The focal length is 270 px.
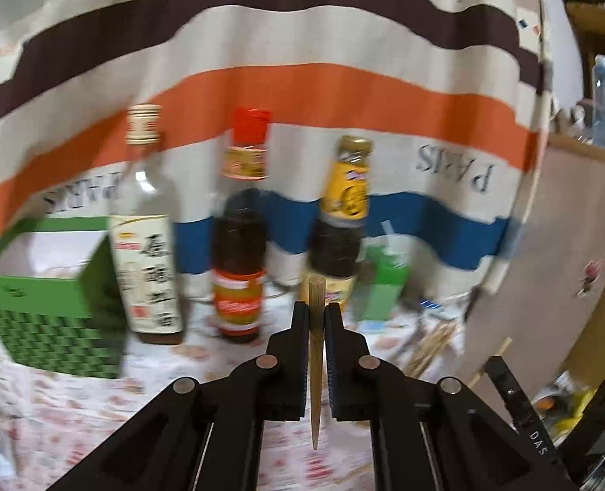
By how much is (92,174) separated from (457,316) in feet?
1.976

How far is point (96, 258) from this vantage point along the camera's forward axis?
19.4cm

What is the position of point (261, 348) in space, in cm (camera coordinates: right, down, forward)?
(-5.0, 12.5, 30.6)

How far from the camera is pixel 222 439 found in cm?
5.0

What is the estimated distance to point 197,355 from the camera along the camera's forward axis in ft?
0.892

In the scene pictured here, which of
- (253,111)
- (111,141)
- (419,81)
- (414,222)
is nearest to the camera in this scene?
(253,111)

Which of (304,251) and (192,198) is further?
(304,251)

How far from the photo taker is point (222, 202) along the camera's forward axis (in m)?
0.245

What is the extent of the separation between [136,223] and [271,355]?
190 mm

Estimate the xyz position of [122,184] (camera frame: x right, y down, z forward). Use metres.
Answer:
(-0.160, -0.053, 0.193)

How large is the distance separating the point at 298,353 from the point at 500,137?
0.299 metres

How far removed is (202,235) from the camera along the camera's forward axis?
0.264 metres

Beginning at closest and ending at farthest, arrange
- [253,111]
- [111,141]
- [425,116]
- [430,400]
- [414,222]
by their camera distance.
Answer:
[430,400]
[253,111]
[111,141]
[425,116]
[414,222]

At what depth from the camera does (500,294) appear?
0.341 m

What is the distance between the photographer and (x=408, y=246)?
0.369 metres

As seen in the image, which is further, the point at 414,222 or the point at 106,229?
the point at 414,222

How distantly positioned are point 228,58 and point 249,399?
0.839ft

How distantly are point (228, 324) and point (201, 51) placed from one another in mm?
284

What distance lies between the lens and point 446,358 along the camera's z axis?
438 millimetres

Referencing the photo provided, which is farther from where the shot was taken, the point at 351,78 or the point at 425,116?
the point at 425,116

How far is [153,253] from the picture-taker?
0.221m

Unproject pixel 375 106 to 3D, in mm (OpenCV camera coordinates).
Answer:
(77, -147, 248)

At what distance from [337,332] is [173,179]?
215 mm
